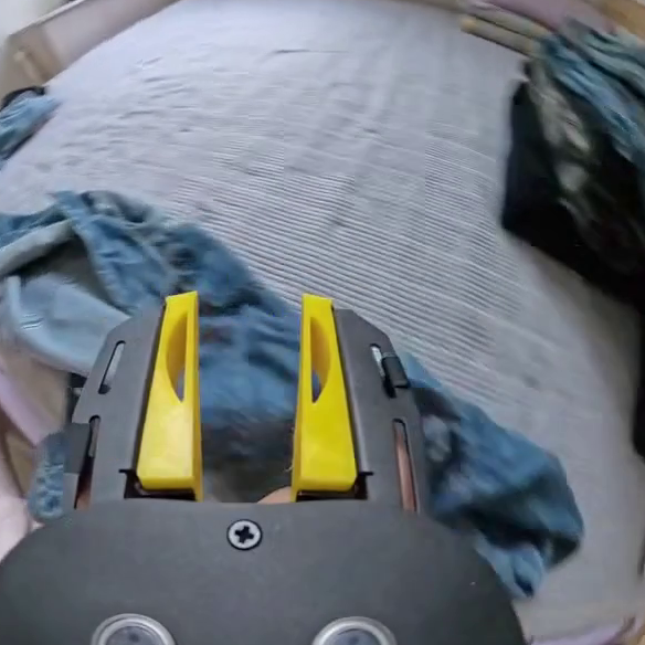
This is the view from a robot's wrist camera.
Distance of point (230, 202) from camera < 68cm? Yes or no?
Yes
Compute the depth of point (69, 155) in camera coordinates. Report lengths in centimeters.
44.6cm
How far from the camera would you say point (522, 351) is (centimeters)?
35.4cm
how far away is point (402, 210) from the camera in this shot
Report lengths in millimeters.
419mm
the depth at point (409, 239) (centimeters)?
39.7cm
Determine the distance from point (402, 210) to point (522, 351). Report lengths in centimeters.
24.6cm
